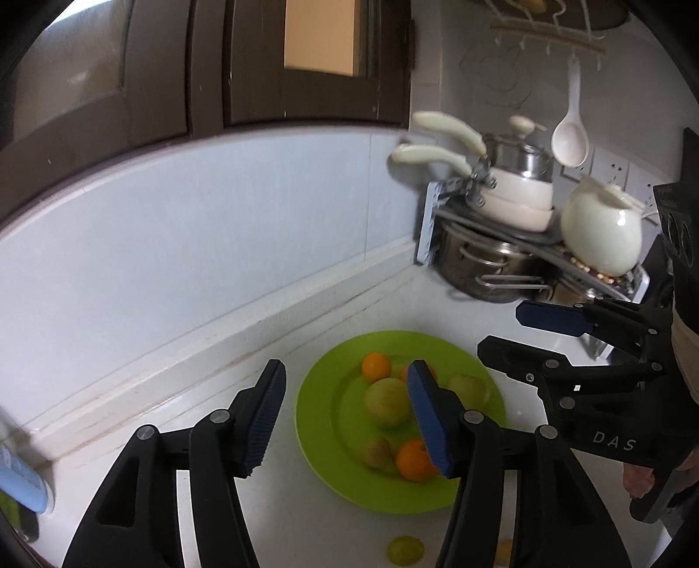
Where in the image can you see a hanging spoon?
(571, 136)

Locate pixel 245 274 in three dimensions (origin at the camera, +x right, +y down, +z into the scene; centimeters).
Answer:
(-11.5, -2.5, 28.9)

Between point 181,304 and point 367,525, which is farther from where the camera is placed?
point 181,304

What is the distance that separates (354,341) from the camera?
321 millimetres

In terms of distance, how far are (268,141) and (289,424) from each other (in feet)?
0.95

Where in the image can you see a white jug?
(602,226)

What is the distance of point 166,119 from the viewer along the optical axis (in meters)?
0.19

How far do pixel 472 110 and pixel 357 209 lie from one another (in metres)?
0.33

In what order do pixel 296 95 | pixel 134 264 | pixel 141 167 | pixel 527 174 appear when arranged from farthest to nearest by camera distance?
1. pixel 527 174
2. pixel 296 95
3. pixel 134 264
4. pixel 141 167

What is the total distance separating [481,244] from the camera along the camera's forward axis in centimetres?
36.8

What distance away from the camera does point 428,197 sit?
0.42 m

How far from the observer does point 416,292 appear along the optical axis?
447 millimetres

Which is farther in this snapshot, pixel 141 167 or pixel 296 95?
pixel 296 95

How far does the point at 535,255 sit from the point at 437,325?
21.0cm

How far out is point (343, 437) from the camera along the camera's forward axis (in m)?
0.23

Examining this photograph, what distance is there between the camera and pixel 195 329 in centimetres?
26.8

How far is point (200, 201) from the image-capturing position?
8.40 inches

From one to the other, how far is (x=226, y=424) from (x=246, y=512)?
0.613 feet

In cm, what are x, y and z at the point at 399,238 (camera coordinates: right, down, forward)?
(9.7, -10.6, 47.5)
